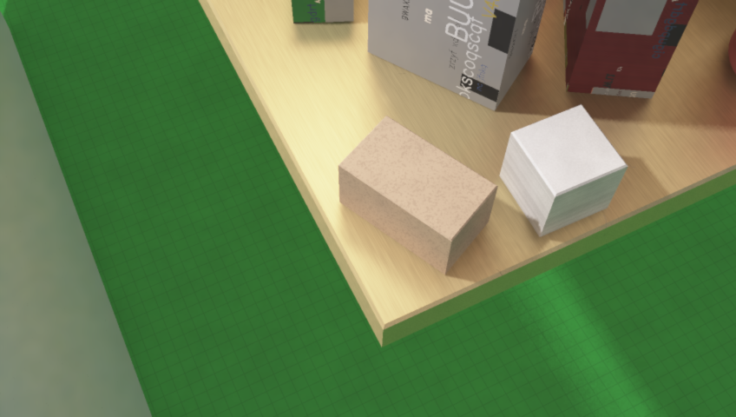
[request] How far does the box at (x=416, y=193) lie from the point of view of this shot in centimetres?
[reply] Around 46.3 cm.
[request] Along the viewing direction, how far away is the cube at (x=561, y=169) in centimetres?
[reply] Estimated at 46.5 cm.
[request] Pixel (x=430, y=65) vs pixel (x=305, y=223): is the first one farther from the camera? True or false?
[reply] false
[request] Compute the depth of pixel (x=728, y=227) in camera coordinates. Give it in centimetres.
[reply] Roughly 143.9 cm from the viewpoint.
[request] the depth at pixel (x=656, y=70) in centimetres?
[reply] Close to 52.6 cm.
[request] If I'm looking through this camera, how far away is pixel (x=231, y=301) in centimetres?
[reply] I'd estimate 135.9 cm.
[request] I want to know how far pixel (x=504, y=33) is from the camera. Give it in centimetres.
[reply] I'd estimate 48.4 cm.
